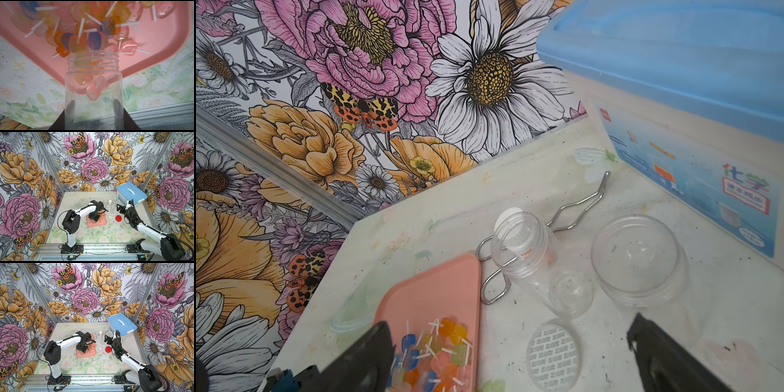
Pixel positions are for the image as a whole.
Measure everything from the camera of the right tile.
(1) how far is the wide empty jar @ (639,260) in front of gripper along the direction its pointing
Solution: About 57 mm along the axis.
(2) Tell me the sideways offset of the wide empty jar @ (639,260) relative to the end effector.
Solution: 75 mm to the right, more or less.
